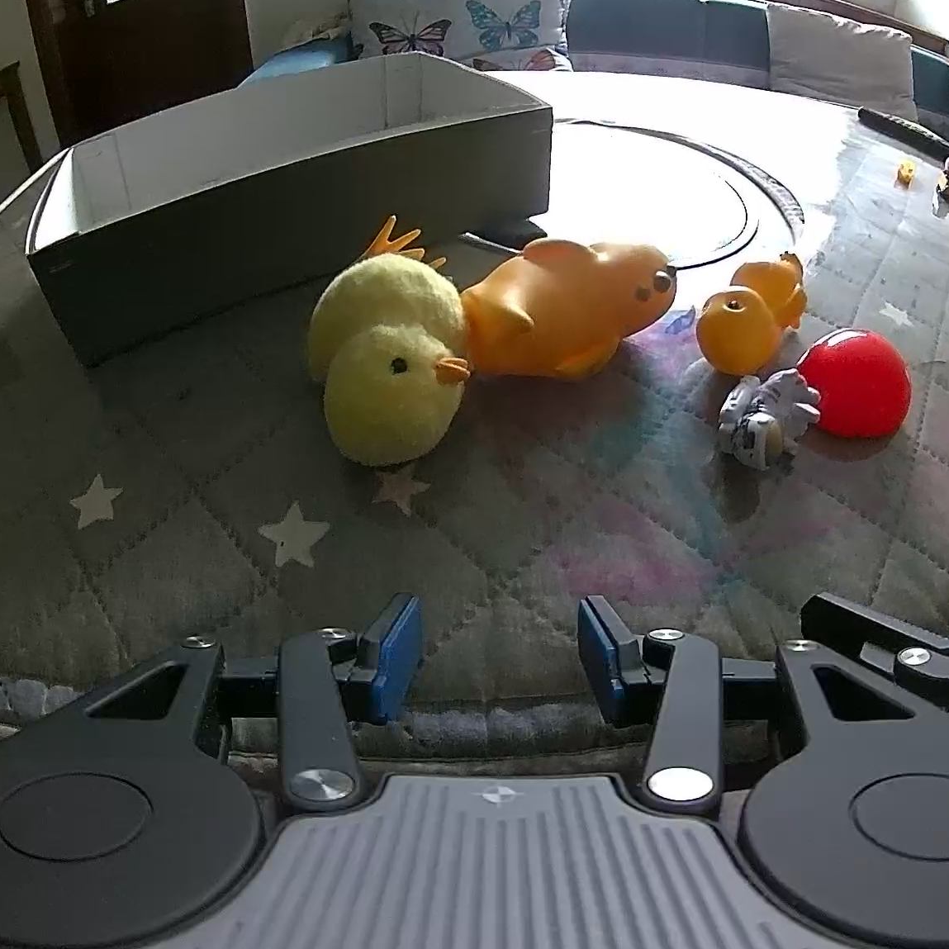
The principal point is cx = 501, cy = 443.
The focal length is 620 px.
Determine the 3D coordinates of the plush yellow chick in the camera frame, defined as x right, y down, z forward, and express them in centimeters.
(-3.8, -3.3, 19.9)
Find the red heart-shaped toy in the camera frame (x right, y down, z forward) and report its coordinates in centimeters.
(14.9, -3.3, 22.7)
